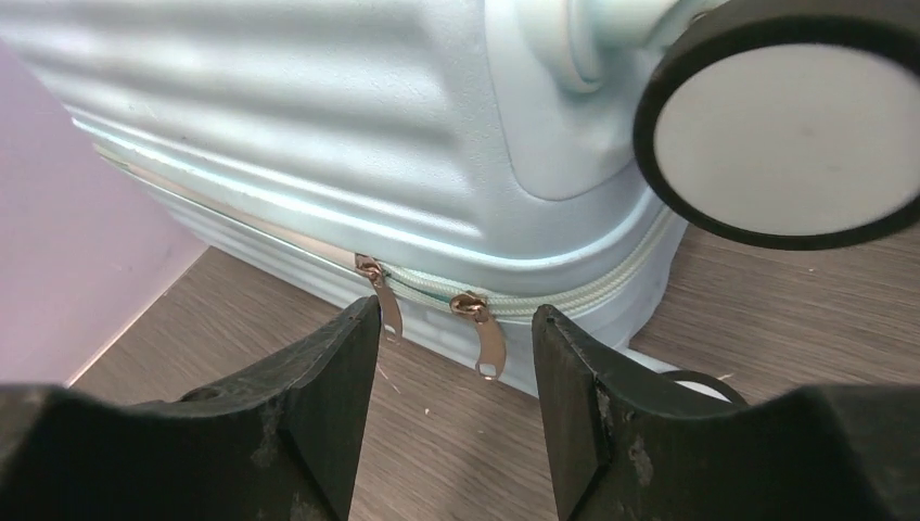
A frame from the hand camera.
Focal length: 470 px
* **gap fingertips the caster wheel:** 9.8cm
